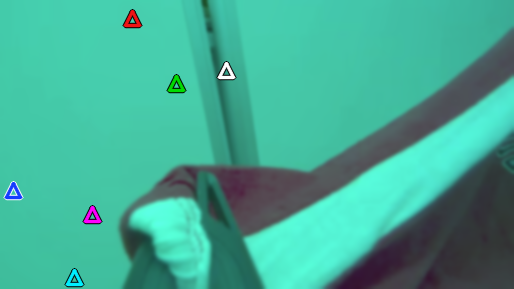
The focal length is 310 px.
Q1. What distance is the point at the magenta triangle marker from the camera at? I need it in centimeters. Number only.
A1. 39.0

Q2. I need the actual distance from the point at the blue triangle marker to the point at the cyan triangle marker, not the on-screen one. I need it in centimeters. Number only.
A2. 15.1

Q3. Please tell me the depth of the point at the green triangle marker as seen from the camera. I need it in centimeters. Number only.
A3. 44.1

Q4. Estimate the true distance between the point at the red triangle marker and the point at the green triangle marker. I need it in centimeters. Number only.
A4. 10.1

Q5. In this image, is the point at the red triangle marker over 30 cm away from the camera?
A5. yep

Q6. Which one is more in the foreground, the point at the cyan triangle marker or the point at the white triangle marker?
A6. point at the cyan triangle marker

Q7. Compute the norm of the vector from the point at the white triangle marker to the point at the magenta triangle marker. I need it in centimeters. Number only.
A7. 29.7

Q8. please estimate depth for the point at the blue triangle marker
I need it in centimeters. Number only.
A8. 33.6

